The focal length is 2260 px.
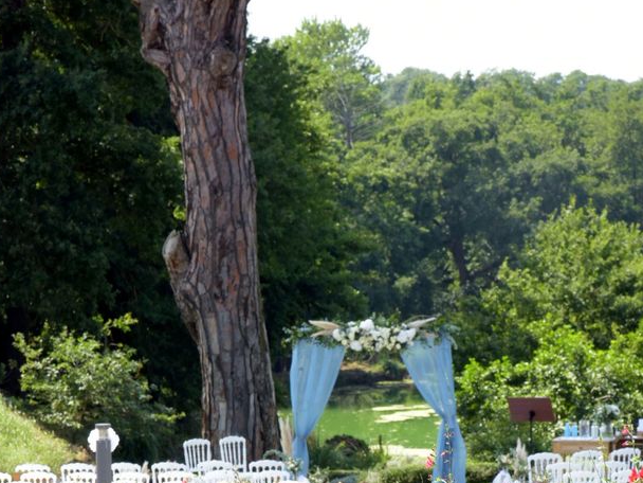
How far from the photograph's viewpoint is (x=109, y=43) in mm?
33642

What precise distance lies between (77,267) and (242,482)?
17.9 metres

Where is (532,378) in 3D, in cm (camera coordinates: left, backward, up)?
(-308, -3301, -200)

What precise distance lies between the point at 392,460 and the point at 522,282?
9865mm

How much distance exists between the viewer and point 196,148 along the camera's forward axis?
72.1 ft

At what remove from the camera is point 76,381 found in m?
27.8

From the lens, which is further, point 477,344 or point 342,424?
point 342,424

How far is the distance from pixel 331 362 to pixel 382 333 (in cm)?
69

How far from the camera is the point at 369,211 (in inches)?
2864

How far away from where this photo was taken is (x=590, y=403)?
31116mm

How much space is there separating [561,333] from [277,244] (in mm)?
5543

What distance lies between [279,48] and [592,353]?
18.0 m

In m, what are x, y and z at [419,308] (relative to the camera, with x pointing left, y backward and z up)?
(-3.44, -79.60, -2.36)

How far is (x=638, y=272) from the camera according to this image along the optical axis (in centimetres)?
4088

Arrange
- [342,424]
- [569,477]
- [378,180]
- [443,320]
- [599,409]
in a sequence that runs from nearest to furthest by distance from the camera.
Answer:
1. [569,477]
2. [443,320]
3. [599,409]
4. [342,424]
5. [378,180]

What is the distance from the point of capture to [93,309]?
102ft

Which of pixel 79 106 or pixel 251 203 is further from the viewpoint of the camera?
pixel 79 106

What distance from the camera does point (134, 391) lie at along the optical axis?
28.6 m

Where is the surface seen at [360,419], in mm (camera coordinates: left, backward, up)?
(-944, -55317, -4359)

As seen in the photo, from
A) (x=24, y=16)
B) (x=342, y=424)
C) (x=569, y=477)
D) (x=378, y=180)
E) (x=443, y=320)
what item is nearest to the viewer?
(x=569, y=477)

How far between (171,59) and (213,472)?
715cm

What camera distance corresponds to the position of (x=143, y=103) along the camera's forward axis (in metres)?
33.4

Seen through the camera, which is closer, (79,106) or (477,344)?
(79,106)
